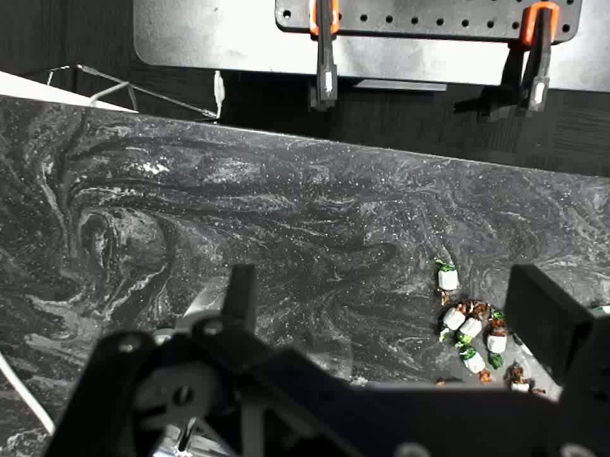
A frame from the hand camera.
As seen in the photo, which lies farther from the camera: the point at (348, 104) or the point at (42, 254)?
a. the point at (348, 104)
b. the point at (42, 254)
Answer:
a
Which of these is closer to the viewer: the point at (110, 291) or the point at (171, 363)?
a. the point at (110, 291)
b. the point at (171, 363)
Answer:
b
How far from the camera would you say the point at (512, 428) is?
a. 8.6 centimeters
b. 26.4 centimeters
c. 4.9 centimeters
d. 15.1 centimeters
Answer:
a
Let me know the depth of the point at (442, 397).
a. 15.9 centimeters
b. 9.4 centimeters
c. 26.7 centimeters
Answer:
b
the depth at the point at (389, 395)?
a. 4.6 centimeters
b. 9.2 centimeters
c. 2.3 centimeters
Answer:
b
